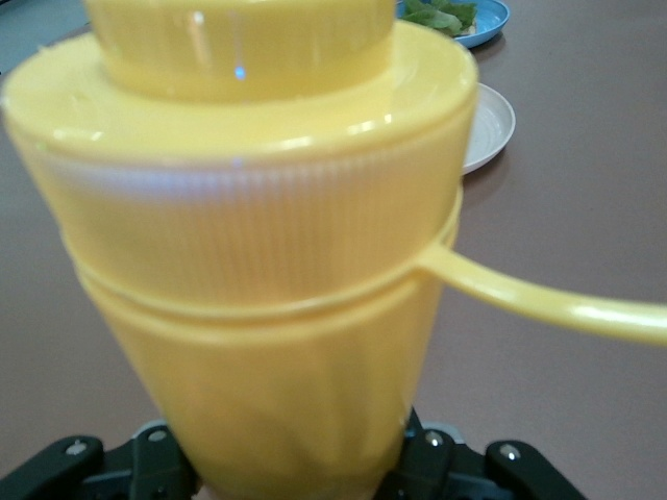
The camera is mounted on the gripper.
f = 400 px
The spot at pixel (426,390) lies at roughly 9.5 inches from the camera.
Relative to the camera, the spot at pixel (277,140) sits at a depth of 2.2 inches.
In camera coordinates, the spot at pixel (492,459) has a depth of 4.0 inches.
